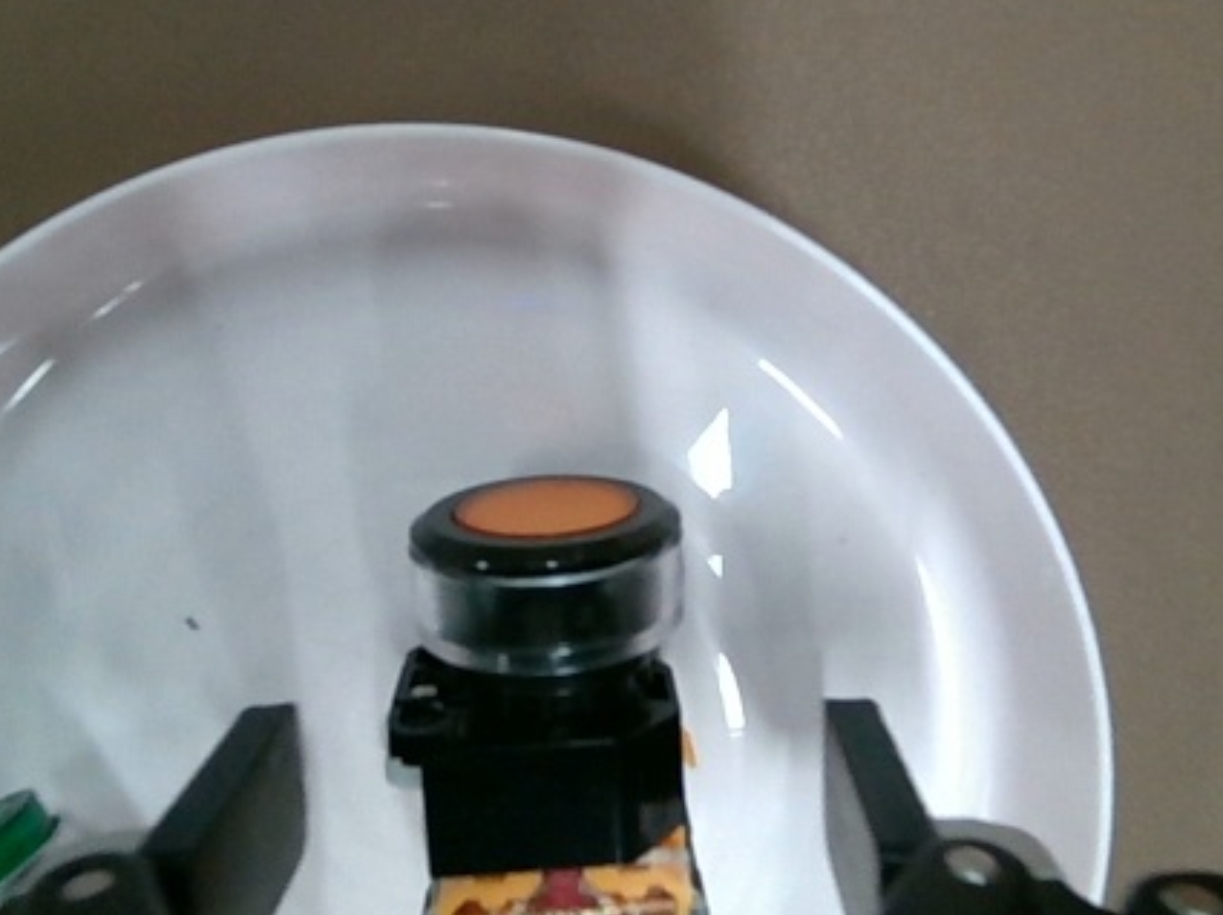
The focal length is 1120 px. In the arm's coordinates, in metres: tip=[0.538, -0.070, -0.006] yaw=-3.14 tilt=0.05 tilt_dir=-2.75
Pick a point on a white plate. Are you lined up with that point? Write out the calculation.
White plate: pixel (105, 504)
Where the gripper would land: (561, 740)
Gap right in the picture ~ -0.063 m
Gap up in the picture ~ 0.037 m
Picture right, in the arm's axes = (cos(yaw), sin(yaw)) = (cos(-3.14), sin(-3.14)) = (-1.000, -0.002)
Picture up, in the arm's axes = (-sin(yaw), cos(yaw)) = (0.002, -1.000)
Move = gap right * picture right + gap up * picture up = -0.063 * (-1.000, -0.002) + 0.037 * (0.002, -1.000) = (0.063, -0.037) m
New position = tip + move = (0.538, -0.070) + (0.063, -0.037) = (0.601, -0.107) m
Length of the move = sqrt(0.063**2 + (-0.037)**2) = 0.073 m
Lined up (within 0.02 m)? 0.073 >= 0.02, so no
